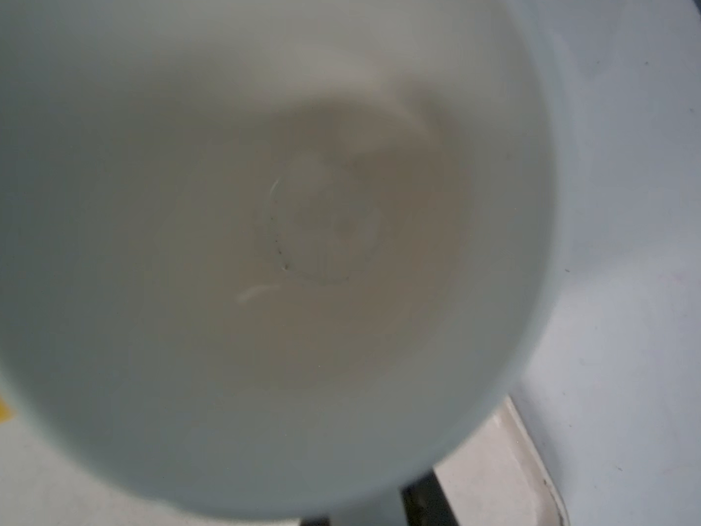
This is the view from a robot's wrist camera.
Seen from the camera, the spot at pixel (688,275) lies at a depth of 12.5 centimeters.
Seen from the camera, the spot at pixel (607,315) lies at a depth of 13.1 centimeters.
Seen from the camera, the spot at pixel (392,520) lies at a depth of 6.1 centimeters.
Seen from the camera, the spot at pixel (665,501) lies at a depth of 12.8 centimeters.
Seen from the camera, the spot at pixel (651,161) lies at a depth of 12.7 centimeters.
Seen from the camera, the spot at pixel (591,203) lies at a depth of 13.1 centimeters.
